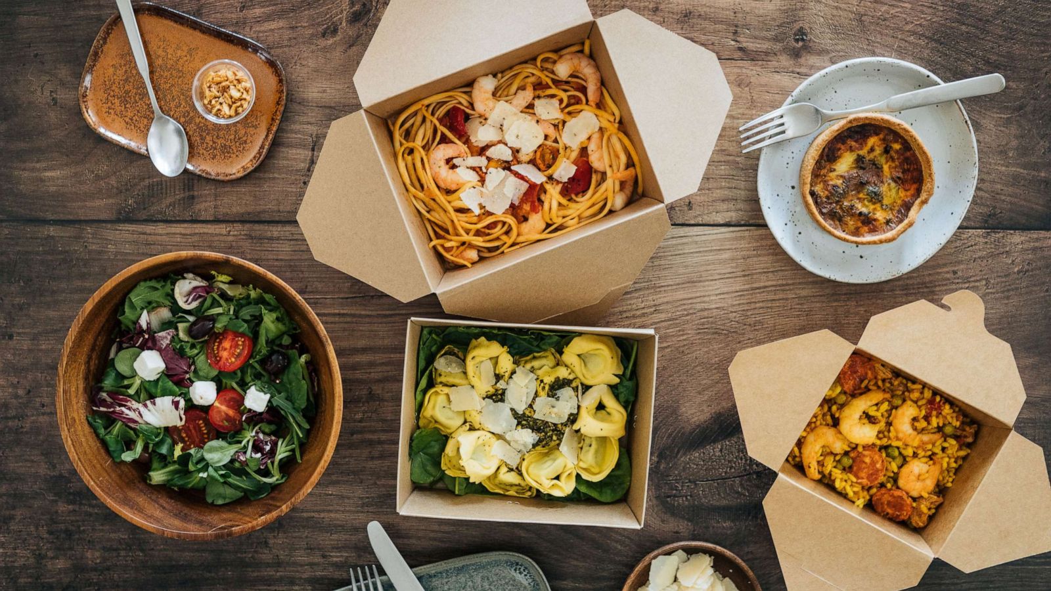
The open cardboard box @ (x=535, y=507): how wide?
roughly 179 millimeters
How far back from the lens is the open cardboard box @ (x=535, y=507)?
roughly 546 millimeters
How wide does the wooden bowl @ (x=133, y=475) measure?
roughly 204 millimeters
